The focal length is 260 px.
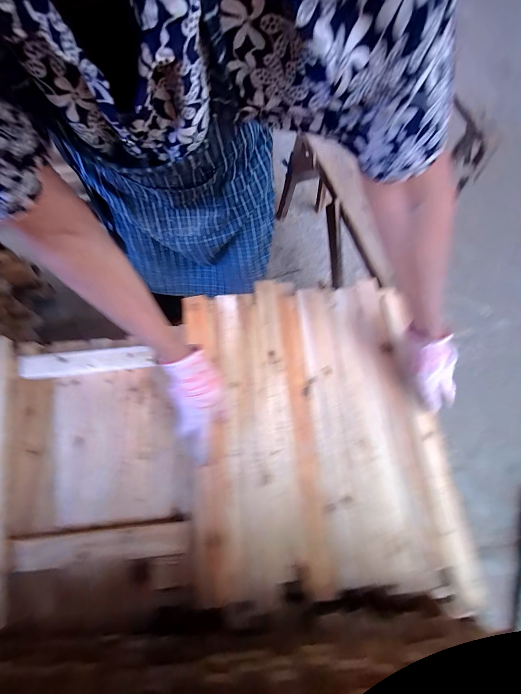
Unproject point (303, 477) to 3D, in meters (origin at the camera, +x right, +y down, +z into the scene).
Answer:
(0.071, 0.216, 0.431)

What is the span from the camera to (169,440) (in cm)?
50.7

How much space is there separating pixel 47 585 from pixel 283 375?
1.682 ft

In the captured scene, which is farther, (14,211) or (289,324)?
(289,324)

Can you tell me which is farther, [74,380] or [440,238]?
[74,380]

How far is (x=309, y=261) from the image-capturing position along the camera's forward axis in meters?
1.29

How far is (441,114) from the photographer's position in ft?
0.68

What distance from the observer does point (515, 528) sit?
0.93m

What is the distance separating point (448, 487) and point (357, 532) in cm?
16.4

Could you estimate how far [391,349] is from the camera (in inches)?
19.32

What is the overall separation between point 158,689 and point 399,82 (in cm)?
67.9

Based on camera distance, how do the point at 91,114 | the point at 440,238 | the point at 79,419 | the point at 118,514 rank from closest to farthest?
the point at 91,114 < the point at 440,238 < the point at 118,514 < the point at 79,419

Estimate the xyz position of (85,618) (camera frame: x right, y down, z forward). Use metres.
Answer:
(-0.276, 0.428, 0.409)

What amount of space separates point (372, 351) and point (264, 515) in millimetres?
340

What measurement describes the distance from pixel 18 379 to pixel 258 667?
632 mm

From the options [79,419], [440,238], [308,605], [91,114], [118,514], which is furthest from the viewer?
[79,419]

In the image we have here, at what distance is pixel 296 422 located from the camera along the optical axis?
45.8cm

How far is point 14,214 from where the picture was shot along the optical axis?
244 mm

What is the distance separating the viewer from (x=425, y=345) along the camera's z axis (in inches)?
15.64

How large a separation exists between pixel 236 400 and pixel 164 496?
0.21 metres

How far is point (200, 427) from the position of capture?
416mm

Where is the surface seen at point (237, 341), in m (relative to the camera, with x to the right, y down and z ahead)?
(-0.045, -0.011, 0.511)

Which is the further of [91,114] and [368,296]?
[368,296]
